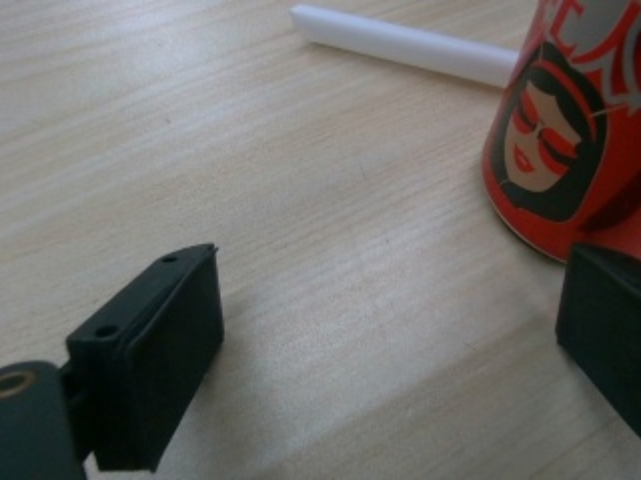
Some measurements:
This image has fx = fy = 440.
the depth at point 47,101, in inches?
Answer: Approx. 5.7 in.
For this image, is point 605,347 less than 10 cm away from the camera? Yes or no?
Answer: Yes.
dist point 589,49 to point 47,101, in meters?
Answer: Approx. 0.153 m.
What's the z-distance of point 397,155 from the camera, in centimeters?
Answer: Approx. 12.7 cm.
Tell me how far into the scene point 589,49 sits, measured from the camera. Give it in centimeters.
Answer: Approx. 6.8 cm.
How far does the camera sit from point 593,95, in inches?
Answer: Approx. 2.8 in.
